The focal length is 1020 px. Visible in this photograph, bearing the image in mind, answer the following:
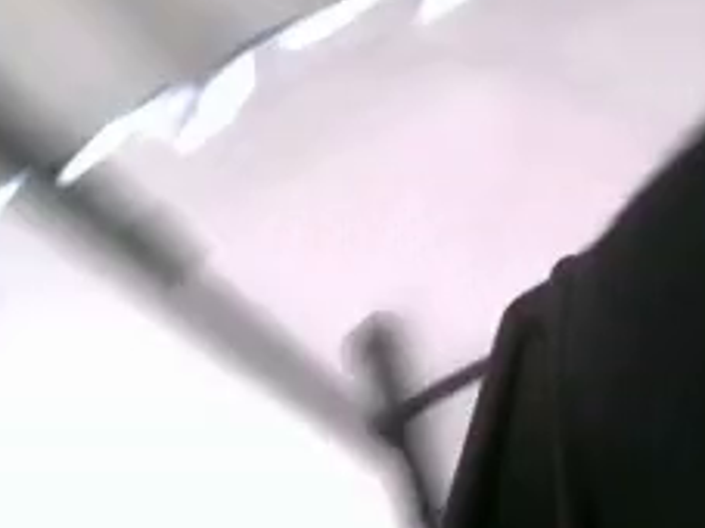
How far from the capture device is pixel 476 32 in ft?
4.746

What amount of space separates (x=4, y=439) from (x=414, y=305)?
23.97 inches

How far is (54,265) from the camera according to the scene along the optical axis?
62.09 inches

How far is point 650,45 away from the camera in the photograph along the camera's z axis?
51.53 inches

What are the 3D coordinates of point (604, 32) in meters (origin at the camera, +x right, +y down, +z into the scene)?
(0.338, -0.310, 1.351)

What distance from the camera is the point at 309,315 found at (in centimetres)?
133.8

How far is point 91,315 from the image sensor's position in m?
1.497

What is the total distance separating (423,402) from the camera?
1.186 meters

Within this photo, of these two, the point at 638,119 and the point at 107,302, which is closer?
the point at 638,119

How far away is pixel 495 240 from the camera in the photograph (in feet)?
4.158

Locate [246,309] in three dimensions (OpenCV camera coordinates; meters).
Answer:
(-0.136, 0.062, 1.384)

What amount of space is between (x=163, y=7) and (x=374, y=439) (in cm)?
74.0

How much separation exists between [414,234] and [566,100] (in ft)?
0.872

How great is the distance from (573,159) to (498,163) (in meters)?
0.100

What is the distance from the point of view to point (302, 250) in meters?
1.393

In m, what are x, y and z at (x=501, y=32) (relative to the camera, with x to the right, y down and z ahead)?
(0.210, -0.322, 1.427)

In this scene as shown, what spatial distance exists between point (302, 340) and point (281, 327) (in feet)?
0.133

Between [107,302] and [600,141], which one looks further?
[107,302]

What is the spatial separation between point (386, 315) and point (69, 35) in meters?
0.603

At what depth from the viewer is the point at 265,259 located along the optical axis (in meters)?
1.413
